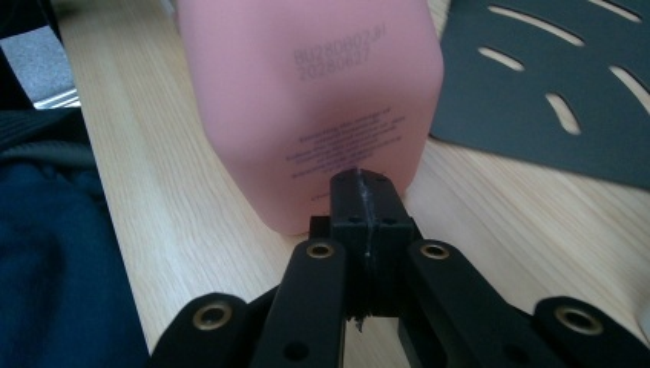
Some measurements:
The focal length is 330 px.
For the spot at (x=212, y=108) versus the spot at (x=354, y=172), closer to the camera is the spot at (x=212, y=108).
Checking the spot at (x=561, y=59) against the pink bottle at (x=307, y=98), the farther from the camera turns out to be the spot at (x=561, y=59).
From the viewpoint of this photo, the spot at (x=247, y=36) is 70mm away.
